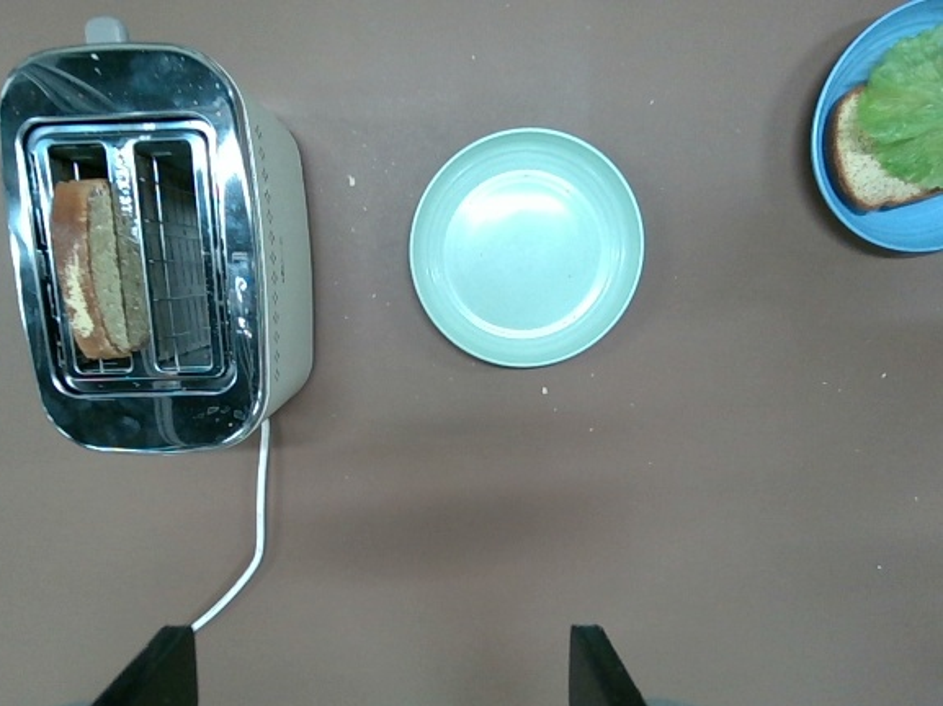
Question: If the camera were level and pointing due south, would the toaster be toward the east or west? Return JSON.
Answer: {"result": "east"}

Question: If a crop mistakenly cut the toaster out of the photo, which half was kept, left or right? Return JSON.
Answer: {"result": "right"}

